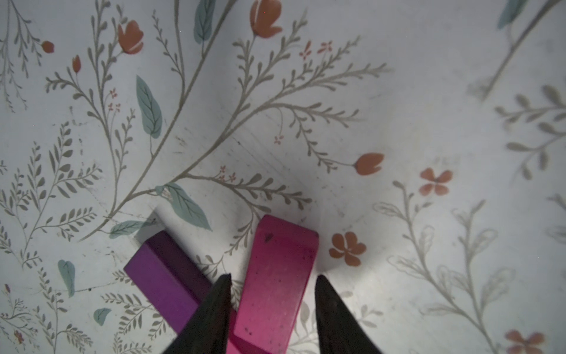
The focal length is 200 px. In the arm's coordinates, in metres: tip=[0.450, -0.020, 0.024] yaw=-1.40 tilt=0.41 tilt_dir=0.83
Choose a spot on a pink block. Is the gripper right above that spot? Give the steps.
Pink block: pixel (281, 250)
Going straight down, the gripper lands at: (275, 286)
Gap right in the image ≈ 0.003 m
Gap up in the image ≈ 0.019 m
Image right, in the arm's axes = (cos(yaw), sin(yaw)) = (cos(-1.40), sin(-1.40)) = (0.170, -0.985)
Image up, in the arm's axes = (-sin(yaw), cos(yaw)) = (0.985, 0.170)
Move = gap right · image right + gap up · image up = 0.003 · (0.170, -0.985) + 0.019 · (0.985, 0.170) = (0.019, 0.000) m
New position = tip + move = (0.450, -0.020) + (0.019, 0.000) = (0.469, -0.020) m
Length of the move = √(0.019² + 0.000²) = 0.019 m
Lined up (within 0.02 m)? 0.019 < 0.02, so yes
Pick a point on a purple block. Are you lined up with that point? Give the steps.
Purple block: pixel (159, 269)
Going straight down, the gripper lands at: (275, 286)
Gap right in the image ≈ -0.066 m
Gap up in the image ≈ -0.001 m
Image right, in the arm's axes = (cos(yaw), sin(yaw)) = (cos(-1.40), sin(-1.40)) = (0.170, -0.985)
Image up, in the arm's axes = (-sin(yaw), cos(yaw)) = (0.985, 0.170)
Move = gap right · image right + gap up · image up = -0.066 · (0.170, -0.985) + (-0.001) · (0.985, 0.170) = (-0.012, 0.065) m
New position = tip + move = (0.450, -0.020) + (-0.012, 0.065) = (0.438, 0.045) m
Length of the move = √((-0.012)² + 0.065²) = 0.066 m
Lined up (within 0.02 m)? 0.066 ≥ 0.02, so no
